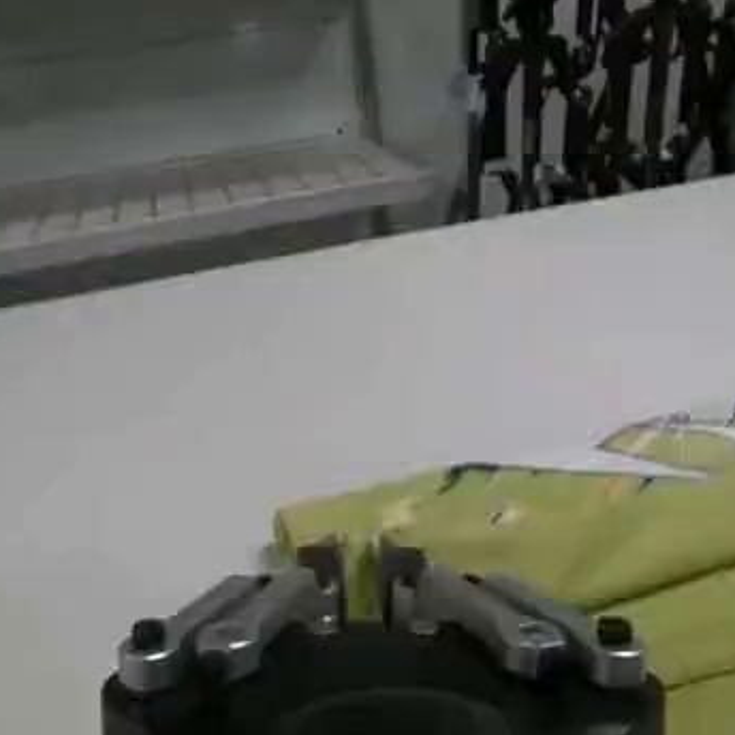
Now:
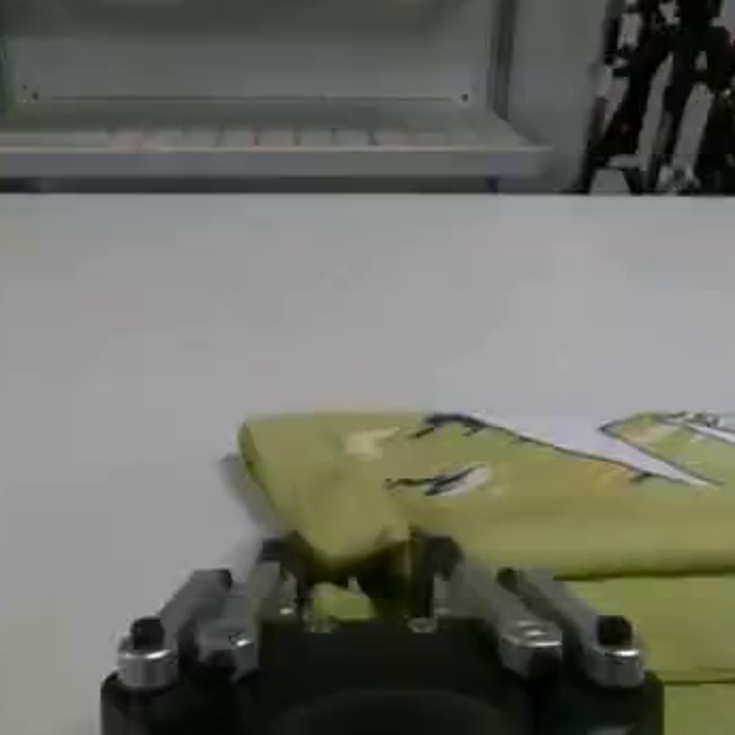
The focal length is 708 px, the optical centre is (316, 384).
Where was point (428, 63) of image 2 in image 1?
[297, 105]
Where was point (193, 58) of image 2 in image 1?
[67, 138]
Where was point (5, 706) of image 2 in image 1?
out of view
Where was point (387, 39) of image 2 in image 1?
[254, 89]
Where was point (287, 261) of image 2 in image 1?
[245, 341]
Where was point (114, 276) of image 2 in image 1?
[81, 391]
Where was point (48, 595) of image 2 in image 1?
out of view
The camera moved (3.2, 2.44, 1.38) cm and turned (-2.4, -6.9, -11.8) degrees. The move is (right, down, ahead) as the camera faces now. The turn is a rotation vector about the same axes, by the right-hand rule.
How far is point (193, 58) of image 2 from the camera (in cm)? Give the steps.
Same point in image 1: (67, 138)
Lens distortion: small
Corrected for the turn = (67, 138) rotated by (2.4, 6.9, 11.8) degrees = (212, 76)
Shift in x = 212 - 193 = 19 px
Pixels from centre = 212 - 316 = -104 px
Depth = (focal length * move right - pixels from centre * move ahead) / shift = (708 * 3.2 - (-104) * 1.38) / 19 = (2265.6 - (-143.52)) / 19 = 2409.12 / 19 = 126.8 cm
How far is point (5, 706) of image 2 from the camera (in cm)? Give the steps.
Same point in image 1: out of view, so can't triangulate
Depth ~ 17.0 cm
